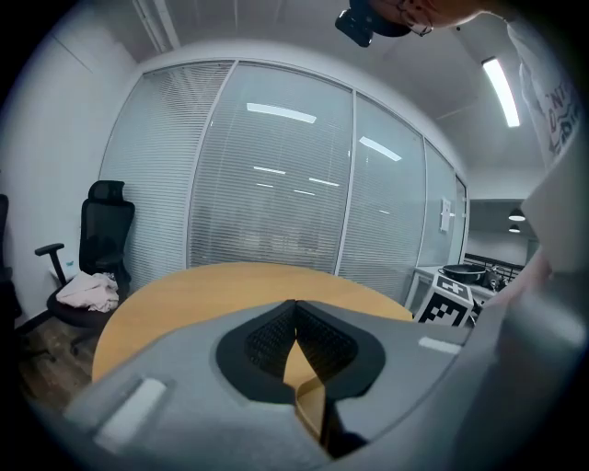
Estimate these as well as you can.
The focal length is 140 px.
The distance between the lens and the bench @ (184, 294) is 360 mm.
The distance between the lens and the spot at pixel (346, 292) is 589 mm.
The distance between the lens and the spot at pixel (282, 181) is 894 mm.
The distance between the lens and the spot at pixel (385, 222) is 1110 mm.
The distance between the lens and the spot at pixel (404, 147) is 1106 mm.
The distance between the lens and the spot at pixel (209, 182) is 790 mm.
